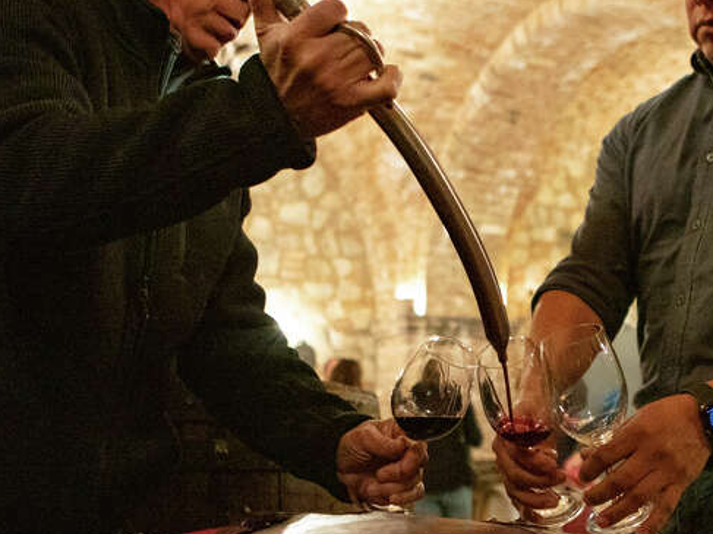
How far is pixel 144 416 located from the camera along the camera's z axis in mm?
1720

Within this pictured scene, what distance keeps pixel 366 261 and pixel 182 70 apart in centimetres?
984

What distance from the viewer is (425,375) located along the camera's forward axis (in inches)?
61.9

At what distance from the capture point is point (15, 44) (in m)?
1.44

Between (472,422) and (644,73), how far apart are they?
16.2ft

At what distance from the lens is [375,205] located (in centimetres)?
1133

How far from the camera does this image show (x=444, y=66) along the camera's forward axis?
10.2 metres

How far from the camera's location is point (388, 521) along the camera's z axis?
129 centimetres

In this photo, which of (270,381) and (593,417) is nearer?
(593,417)

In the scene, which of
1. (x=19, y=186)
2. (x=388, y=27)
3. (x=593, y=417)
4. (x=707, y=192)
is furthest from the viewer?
(x=388, y=27)

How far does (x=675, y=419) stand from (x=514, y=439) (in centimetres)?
22

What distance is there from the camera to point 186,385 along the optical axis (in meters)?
2.16

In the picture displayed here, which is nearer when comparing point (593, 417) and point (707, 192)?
point (593, 417)

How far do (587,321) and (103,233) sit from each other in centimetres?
95

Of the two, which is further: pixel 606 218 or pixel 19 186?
pixel 606 218

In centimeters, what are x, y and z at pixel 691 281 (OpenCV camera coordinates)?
(56, 2, 180)

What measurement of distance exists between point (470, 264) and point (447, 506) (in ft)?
15.8

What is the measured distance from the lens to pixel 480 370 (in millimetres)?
1581

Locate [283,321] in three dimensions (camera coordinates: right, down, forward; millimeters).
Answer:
(-701, 557, 11366)

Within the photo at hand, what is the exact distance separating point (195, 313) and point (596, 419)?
0.64 m

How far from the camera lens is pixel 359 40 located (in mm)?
1237

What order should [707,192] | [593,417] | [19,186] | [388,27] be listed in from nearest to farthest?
[19,186], [593,417], [707,192], [388,27]

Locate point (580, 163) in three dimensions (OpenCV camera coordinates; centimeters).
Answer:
(242, -113, 1178)
